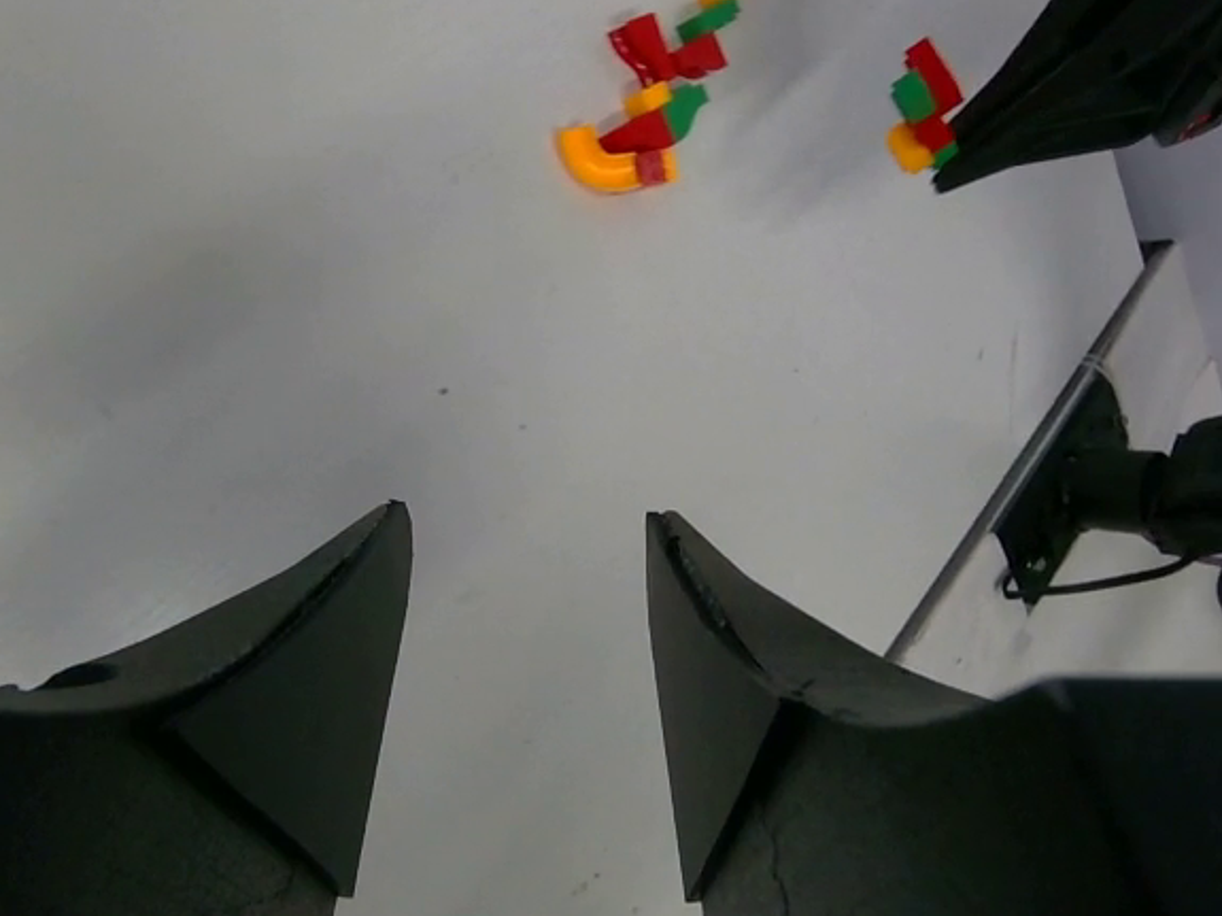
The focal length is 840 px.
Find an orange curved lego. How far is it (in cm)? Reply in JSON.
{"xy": [615, 175], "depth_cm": 37.8}
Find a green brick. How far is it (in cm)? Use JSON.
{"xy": [912, 96], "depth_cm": 30.8}
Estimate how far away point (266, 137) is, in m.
0.31
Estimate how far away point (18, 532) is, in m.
0.27
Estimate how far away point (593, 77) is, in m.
0.39
